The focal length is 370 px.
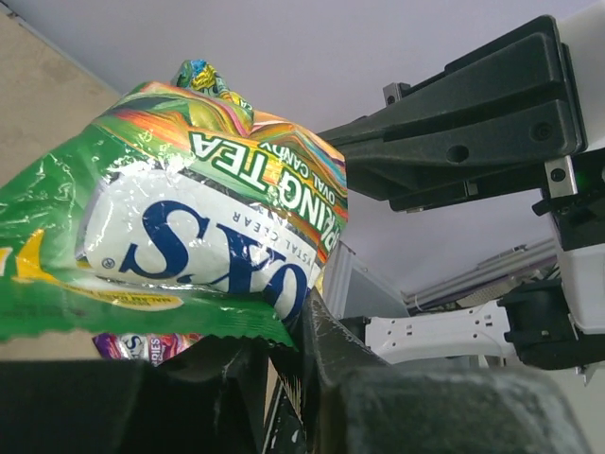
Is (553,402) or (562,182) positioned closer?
(553,402)

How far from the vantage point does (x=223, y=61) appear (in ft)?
1.995

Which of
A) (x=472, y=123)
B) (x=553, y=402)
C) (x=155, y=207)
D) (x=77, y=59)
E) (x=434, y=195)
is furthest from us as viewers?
(x=77, y=59)

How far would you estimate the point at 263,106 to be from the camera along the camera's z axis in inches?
25.59

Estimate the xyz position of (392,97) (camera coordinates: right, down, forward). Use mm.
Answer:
(52, -81, 224)

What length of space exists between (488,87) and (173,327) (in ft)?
0.517

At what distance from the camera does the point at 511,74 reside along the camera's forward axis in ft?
0.509

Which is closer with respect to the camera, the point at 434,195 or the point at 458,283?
the point at 434,195

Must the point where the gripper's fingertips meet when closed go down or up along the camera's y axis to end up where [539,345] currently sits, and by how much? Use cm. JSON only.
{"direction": "down", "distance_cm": 11.1}

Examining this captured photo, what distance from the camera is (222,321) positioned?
95 millimetres

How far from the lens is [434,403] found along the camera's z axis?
3.2 centimetres

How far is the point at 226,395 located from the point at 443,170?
0.167 meters

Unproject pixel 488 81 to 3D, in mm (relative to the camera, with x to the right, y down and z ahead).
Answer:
(79, -65, 160)

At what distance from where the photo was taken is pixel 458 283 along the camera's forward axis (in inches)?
32.70

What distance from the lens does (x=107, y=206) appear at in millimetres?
92

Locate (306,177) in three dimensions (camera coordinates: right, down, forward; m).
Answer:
(0.000, -0.017, 0.122)

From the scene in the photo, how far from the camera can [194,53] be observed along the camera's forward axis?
60.9cm

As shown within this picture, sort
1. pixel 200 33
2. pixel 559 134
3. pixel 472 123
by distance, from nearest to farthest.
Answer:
pixel 559 134 → pixel 472 123 → pixel 200 33

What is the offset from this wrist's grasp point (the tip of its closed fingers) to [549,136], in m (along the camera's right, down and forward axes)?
(0.108, -0.063, 0.002)

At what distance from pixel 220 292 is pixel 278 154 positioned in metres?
0.046

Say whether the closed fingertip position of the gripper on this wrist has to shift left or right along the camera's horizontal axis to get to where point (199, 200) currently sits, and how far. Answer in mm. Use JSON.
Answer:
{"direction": "left", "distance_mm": 21}

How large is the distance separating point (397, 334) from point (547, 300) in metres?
0.195

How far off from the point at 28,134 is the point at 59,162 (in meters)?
0.549

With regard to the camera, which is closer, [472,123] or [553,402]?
[553,402]

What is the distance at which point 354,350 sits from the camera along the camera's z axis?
0.267 ft

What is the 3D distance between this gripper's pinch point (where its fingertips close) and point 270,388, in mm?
497

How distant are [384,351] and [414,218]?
0.322m
